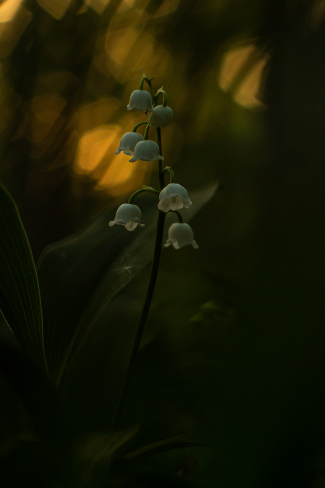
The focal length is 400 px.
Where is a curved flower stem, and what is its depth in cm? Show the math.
Location: (147, 298)
Edges: (116, 427), (160, 129)
Apparent size = sqrt((160 - 116)^2 + (427 - 129)^2) = 301 px
Physical size ≈ 6.9 cm
Depth = focal length * physical size / apparent size = 400 * 6.9 / 301 = 9.2 cm
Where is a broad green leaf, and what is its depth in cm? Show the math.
Location: (94, 276)
Edges: (44, 346), (211, 184)
Apparent size = sqrt((211 - 44)^2 + (346 - 184)^2) = 233 px
Physical size ≈ 6.2 cm
Depth = focal length * physical size / apparent size = 400 * 6.2 / 233 = 10.6 cm
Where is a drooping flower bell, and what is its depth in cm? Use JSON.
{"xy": [127, 217], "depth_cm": 10.3}
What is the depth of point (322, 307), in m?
0.03
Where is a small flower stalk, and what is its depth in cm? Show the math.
Location: (165, 204)
Edges: (116, 426), (150, 79)
Apparent size = sqrt((150 - 116)^2 + (426 - 79)^2) = 349 px
Physical size ≈ 8.6 cm
Depth = focal length * physical size / apparent size = 400 * 8.6 / 349 = 9.9 cm
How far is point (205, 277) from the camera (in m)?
0.15
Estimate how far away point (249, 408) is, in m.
0.04
